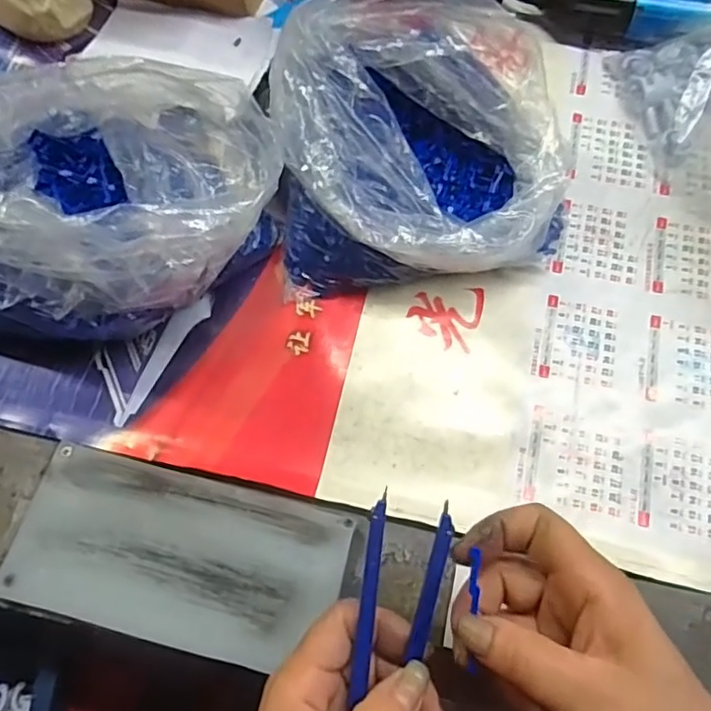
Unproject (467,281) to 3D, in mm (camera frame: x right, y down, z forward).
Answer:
(81, -53, 411)

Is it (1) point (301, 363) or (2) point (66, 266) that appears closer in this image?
(2) point (66, 266)

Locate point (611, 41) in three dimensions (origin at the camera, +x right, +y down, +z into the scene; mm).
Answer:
(214, -263, 471)

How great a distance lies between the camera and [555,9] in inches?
18.64

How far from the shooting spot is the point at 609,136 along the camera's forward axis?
0.447m

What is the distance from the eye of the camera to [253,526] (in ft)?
1.160

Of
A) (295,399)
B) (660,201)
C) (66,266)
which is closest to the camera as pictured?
(66,266)

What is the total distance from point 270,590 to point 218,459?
86mm

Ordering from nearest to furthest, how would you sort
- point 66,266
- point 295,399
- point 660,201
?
point 66,266, point 295,399, point 660,201

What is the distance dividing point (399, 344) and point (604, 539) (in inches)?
6.92

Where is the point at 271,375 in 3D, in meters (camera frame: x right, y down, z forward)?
(-0.057, 0.013, 0.390)

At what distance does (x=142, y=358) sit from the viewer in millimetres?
398

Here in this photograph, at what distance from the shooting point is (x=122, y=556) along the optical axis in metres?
0.348

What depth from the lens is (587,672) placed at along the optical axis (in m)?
0.217

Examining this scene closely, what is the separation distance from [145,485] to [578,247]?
338 millimetres

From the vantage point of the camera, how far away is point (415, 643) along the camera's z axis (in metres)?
0.256

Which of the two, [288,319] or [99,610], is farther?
[288,319]

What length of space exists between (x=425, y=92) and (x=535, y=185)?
105 mm

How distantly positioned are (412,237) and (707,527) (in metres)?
0.253

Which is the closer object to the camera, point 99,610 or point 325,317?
point 99,610

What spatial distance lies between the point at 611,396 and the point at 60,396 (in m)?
0.366

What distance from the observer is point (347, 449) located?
0.371 m

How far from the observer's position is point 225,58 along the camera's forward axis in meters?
0.477
